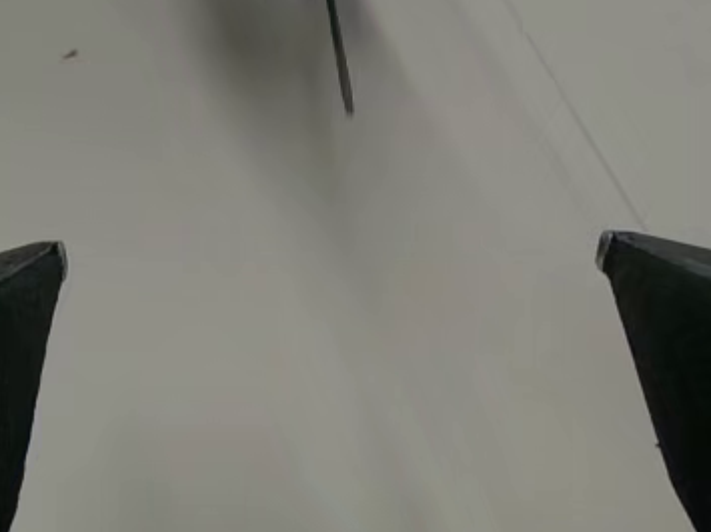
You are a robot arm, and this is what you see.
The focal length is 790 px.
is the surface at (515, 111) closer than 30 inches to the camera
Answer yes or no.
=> Yes
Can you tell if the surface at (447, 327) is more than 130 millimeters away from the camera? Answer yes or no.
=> Yes
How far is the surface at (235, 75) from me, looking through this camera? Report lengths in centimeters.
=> 33.1 centimeters
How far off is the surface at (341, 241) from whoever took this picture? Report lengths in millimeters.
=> 318 millimeters
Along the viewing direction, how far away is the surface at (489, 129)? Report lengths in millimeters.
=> 369 millimeters
